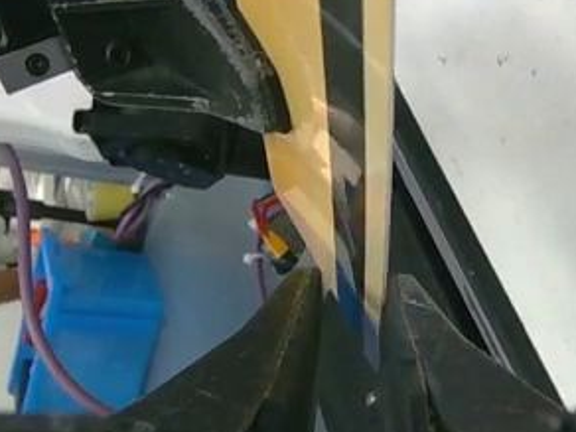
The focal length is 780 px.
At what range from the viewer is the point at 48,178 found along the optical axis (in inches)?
36.75

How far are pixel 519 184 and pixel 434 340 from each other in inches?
9.85

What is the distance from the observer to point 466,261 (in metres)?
0.367

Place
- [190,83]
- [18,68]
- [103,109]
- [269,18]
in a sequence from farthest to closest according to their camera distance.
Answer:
1. [103,109]
2. [18,68]
3. [190,83]
4. [269,18]

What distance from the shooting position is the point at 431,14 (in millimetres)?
425

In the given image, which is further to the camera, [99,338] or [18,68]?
[99,338]

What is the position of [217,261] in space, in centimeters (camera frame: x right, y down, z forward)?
(-6.0, 3.9, 69.2)

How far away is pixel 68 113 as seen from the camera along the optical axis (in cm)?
44.4

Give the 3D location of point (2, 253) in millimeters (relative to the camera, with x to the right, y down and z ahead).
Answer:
(-332, 43, 948)

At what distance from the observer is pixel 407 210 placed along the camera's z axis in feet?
1.384

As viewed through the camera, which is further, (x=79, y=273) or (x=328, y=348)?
(x=79, y=273)

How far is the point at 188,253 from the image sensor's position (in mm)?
774

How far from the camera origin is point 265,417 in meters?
0.083

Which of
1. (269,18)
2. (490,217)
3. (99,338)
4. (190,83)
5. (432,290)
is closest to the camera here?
(269,18)

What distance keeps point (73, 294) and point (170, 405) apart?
72.0 centimetres

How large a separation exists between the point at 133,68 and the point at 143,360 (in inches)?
26.58

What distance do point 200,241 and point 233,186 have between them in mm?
89

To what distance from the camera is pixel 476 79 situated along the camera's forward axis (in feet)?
1.240

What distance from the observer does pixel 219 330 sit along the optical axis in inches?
26.24

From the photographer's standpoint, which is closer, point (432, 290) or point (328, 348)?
point (432, 290)

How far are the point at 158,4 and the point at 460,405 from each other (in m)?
0.123

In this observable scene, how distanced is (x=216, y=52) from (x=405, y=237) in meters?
0.283

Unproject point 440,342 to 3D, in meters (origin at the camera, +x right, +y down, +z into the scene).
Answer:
(0.020, 0.017, 0.103)
